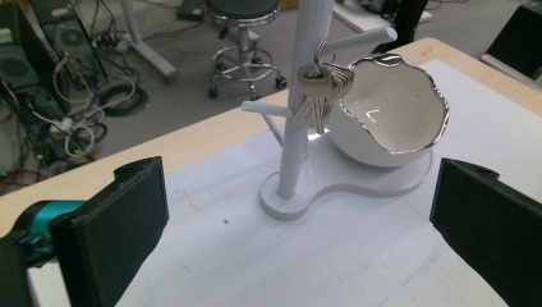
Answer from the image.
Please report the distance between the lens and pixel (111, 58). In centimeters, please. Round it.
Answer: 158 centimeters.
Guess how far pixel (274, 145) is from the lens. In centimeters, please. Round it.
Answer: 38 centimeters.
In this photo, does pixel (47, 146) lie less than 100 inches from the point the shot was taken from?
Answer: Yes.
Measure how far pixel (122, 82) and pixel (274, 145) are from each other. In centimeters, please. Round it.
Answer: 135 centimeters.
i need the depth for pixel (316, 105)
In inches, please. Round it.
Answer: 8 inches.
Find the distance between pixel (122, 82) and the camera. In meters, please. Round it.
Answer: 1.42 meters.
